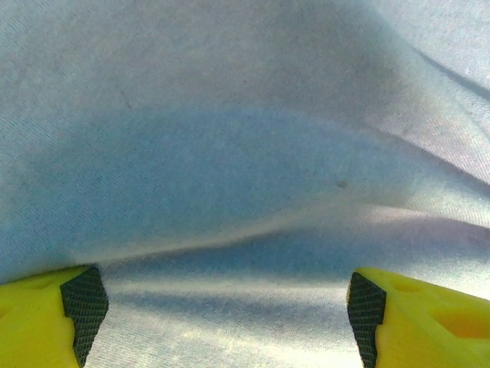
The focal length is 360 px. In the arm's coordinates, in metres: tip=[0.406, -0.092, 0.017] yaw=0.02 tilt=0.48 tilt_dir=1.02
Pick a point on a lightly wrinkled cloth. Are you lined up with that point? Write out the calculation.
Lightly wrinkled cloth: at (229, 120)
Where the gripper would land: (211, 273)
Gap right in the picture ≈ 0.005 m
Gap up in the picture ≈ 0.043 m
Picture right, in the arm's axes = (cos(yaw), sin(yaw)) = (cos(0.02), sin(0.02)) = (1.000, 0.020)
Picture up, in the arm's axes = (-sin(yaw), cos(yaw)) = (-0.020, 1.000)
Move = gap right × picture right + gap up × picture up = 0.005 × (1.000, 0.020) + 0.043 × (-0.020, 1.000) = (0.004, 0.043) m
Target = tip + move = (0.406, -0.092) + (0.004, 0.043) = (0.410, -0.049) m
Length of the move = √(0.004² + 0.043²) = 0.043 m
Lined up (within 0.02 m)? 0.043 ≥ 0.02, so no
